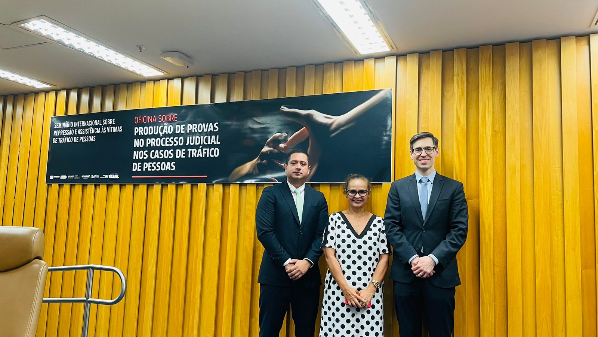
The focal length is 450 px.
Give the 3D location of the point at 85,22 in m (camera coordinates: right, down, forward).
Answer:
(-1.89, -1.28, 3.96)

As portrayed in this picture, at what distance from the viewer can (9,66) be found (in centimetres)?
509

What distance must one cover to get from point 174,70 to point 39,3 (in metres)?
1.66

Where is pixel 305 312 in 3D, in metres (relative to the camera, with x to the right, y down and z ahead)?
(0.06, 1.26, 3.94)

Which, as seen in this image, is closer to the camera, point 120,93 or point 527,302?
point 527,302

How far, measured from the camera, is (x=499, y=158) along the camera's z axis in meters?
3.98

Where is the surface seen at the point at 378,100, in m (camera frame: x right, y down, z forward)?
(0.77, -0.66, 4.36)

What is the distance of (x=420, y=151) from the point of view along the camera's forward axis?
150 inches

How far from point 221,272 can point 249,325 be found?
636 millimetres

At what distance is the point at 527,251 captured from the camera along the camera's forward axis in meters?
3.79

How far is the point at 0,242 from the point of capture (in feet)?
9.07

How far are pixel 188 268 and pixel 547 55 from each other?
412 centimetres

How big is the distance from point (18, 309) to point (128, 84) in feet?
11.8

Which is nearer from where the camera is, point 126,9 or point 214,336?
point 126,9

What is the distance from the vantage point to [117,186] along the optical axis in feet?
17.8

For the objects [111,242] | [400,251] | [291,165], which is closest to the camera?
[400,251]

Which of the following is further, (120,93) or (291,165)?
(120,93)

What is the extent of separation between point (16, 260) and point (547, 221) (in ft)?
13.0

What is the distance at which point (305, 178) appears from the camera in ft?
14.2

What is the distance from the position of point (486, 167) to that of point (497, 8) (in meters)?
1.33

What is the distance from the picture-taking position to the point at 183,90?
17.4 ft

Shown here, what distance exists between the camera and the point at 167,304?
496cm

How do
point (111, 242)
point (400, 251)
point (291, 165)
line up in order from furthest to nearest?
1. point (111, 242)
2. point (291, 165)
3. point (400, 251)
